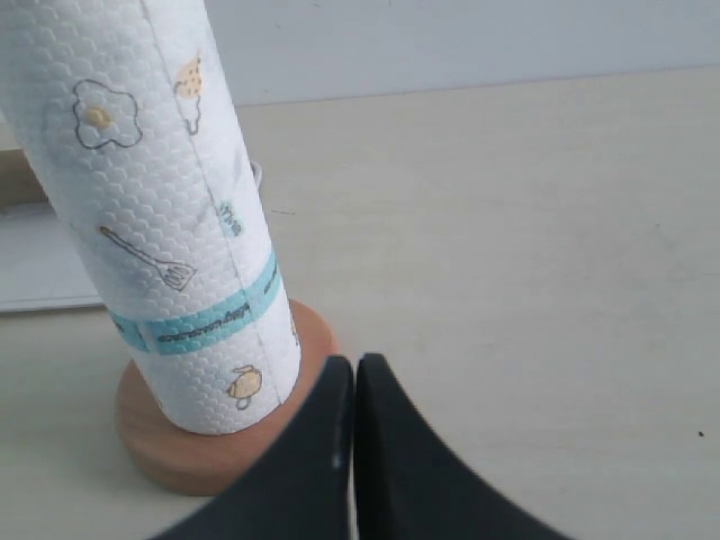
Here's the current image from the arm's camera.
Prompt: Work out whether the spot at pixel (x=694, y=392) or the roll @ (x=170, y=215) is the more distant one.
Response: The spot at pixel (x=694, y=392)

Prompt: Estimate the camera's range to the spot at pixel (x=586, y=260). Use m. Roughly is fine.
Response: 0.38 m

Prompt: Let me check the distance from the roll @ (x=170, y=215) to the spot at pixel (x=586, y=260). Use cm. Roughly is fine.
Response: 30 cm

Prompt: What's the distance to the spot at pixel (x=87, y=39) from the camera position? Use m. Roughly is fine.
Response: 0.15 m

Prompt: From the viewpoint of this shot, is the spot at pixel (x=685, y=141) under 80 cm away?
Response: Yes

